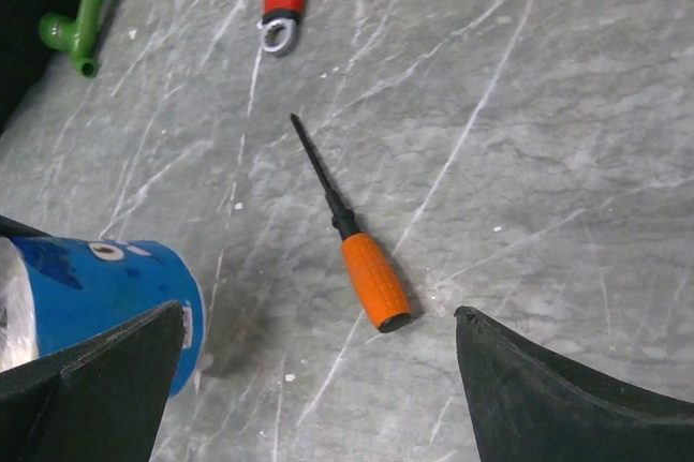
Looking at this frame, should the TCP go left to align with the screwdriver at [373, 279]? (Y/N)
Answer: N
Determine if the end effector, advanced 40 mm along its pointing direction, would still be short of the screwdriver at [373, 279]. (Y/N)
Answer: Y
